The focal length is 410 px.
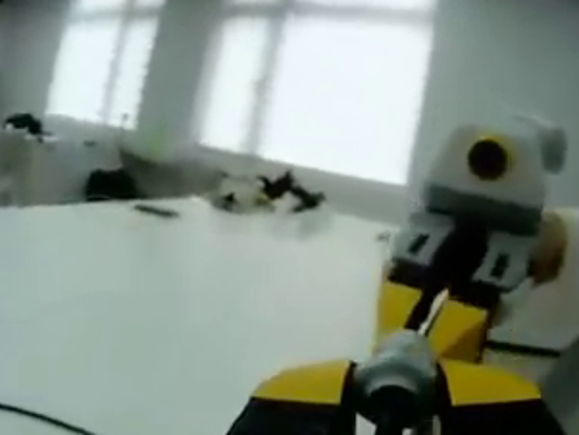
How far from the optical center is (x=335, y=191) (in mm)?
2628

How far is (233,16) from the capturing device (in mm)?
2828

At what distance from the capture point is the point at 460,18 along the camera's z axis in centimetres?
220.6

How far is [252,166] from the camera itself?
9.286ft

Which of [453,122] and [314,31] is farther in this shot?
[314,31]

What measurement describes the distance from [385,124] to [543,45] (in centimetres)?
116.2

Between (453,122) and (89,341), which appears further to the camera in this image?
(453,122)

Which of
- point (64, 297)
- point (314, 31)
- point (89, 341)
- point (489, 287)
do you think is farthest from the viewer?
point (314, 31)

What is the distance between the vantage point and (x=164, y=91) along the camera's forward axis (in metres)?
3.112

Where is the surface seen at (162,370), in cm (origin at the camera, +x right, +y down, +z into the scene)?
(-18.2, 20.6, 51.2)

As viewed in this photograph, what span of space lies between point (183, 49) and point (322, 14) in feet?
3.870

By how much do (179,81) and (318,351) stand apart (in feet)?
9.430

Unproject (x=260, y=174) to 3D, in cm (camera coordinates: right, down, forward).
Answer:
(-20.3, -29.4, 281.3)

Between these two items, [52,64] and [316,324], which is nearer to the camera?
[316,324]

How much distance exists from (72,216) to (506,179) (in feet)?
4.029

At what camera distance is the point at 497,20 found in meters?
2.114

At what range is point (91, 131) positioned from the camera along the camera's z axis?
3.494 meters

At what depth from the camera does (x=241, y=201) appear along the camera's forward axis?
5.685 ft

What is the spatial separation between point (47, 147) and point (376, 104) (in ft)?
7.813

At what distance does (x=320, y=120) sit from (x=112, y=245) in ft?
6.263

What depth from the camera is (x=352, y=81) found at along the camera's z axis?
2520mm

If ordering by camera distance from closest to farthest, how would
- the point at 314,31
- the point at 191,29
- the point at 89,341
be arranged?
1. the point at 89,341
2. the point at 314,31
3. the point at 191,29

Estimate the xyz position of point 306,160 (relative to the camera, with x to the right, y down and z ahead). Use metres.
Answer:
(0.112, -0.374, 2.685)
